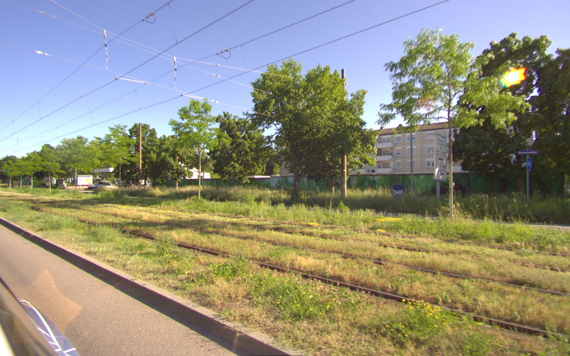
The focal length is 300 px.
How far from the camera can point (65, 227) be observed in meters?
8.89

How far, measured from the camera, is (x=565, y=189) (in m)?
20.8

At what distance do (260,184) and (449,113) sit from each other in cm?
3193

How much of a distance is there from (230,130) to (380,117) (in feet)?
96.5

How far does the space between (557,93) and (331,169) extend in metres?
17.1

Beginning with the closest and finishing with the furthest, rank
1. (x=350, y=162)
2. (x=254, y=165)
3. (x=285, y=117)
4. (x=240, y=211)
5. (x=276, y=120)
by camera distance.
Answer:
1. (x=240, y=211)
2. (x=285, y=117)
3. (x=276, y=120)
4. (x=350, y=162)
5. (x=254, y=165)

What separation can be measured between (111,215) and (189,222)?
17.4ft

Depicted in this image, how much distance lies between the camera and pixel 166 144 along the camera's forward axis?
151 ft

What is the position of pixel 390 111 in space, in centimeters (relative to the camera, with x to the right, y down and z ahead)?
(376, -217, 1013)

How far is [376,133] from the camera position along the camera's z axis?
878 inches

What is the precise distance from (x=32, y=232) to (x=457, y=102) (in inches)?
504

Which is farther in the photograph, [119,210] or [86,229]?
[119,210]

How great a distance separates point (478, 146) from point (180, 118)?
61.8ft

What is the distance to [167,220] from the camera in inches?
442

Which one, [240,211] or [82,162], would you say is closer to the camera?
[240,211]

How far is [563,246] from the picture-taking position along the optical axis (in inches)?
257

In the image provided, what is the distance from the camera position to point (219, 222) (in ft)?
34.9

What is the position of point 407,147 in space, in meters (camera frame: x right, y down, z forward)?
(27.97, -6.28, 65.30)

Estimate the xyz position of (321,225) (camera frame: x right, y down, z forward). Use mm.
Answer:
(1398, 1617, 10125)

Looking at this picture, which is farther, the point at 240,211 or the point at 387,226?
the point at 240,211

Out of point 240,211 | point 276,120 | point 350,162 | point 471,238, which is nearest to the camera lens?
point 471,238

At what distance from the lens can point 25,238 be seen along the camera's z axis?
8220mm

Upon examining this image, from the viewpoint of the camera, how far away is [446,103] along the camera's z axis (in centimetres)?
1011
